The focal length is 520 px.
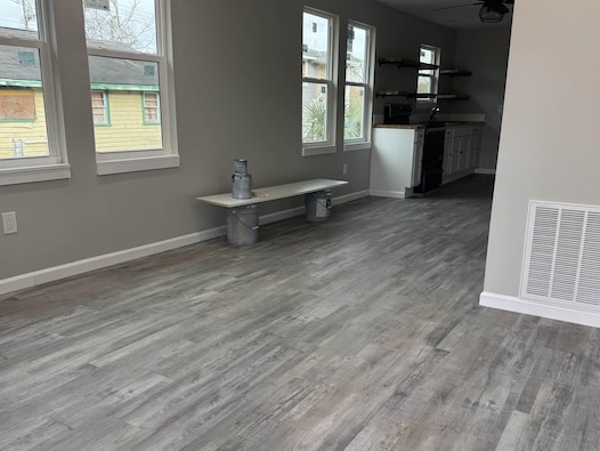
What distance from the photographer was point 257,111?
514 cm

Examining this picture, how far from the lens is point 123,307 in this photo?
123 inches

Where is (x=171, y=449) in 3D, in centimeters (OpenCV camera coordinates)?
(-46, 80, 184)

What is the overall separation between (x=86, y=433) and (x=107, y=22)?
2.95 m

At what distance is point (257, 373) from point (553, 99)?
2.17 meters

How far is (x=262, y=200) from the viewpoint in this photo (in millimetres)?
4534

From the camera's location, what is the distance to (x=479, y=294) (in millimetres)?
3450

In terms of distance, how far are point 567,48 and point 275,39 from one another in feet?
10.3

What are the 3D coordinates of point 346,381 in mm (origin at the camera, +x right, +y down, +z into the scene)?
(209, 705, 2307)

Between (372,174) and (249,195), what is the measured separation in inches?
125

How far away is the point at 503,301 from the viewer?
3180 millimetres

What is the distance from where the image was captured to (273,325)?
2900mm

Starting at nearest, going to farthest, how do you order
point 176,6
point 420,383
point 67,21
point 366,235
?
point 420,383, point 67,21, point 176,6, point 366,235

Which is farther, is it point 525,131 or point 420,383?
point 525,131

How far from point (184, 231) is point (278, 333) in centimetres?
202

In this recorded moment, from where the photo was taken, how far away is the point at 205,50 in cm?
445

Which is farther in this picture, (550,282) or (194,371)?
(550,282)

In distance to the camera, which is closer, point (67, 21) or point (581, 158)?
point (581, 158)

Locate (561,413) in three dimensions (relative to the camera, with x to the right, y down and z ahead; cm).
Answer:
(107, 77, 206)

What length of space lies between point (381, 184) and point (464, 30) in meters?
4.35

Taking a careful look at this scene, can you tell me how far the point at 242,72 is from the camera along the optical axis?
4882 mm

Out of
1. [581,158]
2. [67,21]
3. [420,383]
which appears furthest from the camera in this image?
[67,21]

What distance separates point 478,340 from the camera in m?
2.74
